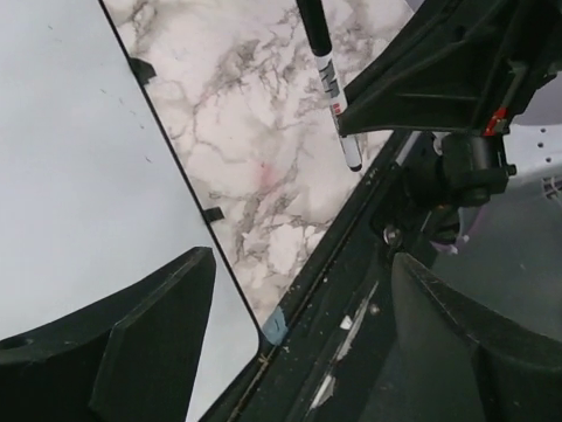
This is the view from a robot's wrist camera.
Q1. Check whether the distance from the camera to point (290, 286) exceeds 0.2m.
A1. yes

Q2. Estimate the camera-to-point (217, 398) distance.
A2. Around 0.354m.

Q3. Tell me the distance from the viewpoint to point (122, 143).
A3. About 0.375m from the camera.

